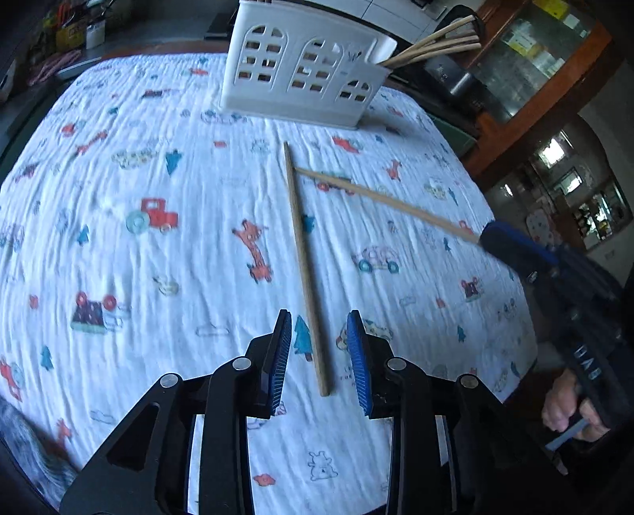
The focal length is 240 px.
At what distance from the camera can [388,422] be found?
156 mm

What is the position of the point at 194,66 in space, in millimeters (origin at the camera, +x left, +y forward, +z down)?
(203, 267, -307)

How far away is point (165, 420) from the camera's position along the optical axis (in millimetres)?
46

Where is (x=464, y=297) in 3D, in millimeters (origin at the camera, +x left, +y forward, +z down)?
(-169, 248, 48)

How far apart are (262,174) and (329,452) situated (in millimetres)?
237

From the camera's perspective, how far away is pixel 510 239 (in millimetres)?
104

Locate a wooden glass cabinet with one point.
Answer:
(535, 60)

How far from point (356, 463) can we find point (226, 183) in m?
0.252

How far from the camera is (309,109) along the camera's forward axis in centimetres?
26.2

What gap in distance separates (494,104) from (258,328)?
4.326ft

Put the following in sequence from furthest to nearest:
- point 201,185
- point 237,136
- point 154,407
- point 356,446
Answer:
point 237,136 > point 201,185 > point 356,446 > point 154,407

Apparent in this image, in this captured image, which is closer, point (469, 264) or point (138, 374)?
point (138, 374)

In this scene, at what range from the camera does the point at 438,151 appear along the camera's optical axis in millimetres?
409

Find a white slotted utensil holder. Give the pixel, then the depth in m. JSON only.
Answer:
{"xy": [305, 75], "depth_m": 0.216}

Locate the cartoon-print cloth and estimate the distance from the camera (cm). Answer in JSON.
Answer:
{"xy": [159, 246], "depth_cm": 15.1}

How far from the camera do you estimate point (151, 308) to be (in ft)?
0.436

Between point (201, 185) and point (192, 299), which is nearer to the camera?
point (192, 299)

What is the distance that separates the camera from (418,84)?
0.727 metres

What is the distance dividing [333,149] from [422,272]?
170 mm

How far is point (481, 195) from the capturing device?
1.305 ft
